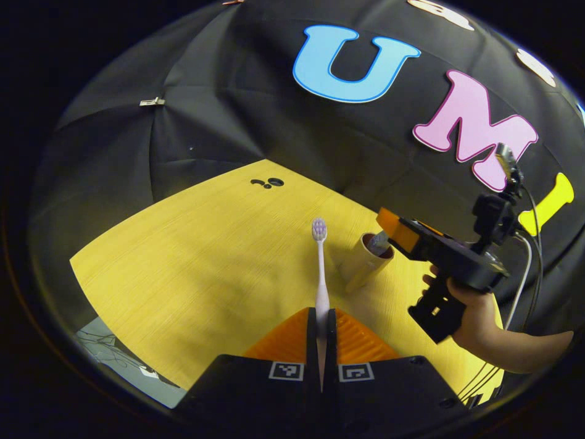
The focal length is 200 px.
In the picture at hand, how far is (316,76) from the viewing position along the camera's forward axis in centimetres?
43.4

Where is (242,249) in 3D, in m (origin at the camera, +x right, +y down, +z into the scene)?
(-0.097, 0.064, 0.371)

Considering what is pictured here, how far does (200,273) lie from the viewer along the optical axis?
0.296 metres

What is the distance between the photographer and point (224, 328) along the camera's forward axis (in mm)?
231

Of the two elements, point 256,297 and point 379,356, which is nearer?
point 379,356

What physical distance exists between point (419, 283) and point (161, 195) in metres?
0.934

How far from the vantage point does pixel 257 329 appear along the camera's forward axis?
0.245 meters

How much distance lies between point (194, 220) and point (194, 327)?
0.253m

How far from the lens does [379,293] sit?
35.9 centimetres

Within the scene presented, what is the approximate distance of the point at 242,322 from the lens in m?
0.248

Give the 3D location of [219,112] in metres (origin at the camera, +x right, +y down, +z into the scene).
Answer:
(-0.281, -0.435, 0.589)

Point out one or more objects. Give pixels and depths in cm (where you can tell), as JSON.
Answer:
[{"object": "cup", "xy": [365, 260], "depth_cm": 31.8}, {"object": "toothbrush", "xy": [319, 269]}, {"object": "yellow wood-grain bench", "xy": [201, 257], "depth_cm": 32.4}]

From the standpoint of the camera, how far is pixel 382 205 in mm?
639

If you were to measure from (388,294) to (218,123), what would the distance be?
801mm

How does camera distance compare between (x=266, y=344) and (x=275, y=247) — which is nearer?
(x=266, y=344)

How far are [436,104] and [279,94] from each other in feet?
1.562

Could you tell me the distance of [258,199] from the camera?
0.527m

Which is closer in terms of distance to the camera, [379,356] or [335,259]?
[379,356]
